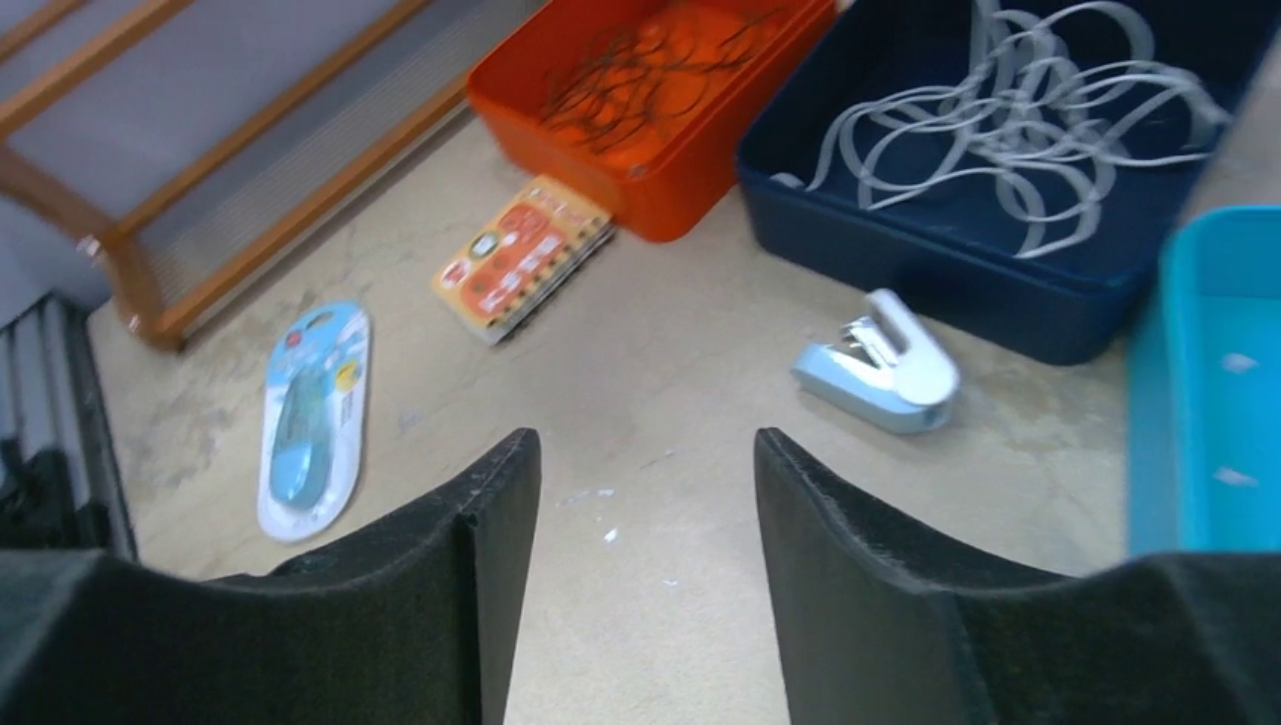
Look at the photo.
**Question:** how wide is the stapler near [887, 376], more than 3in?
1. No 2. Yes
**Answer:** 1

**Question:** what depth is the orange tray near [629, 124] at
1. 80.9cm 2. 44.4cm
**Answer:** 2

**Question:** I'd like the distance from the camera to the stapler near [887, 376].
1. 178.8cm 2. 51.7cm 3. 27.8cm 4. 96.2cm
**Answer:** 3

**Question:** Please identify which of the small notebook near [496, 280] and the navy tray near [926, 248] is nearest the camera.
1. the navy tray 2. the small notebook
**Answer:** 1

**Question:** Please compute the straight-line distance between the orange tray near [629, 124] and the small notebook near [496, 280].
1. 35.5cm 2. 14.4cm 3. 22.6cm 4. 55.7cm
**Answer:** 2

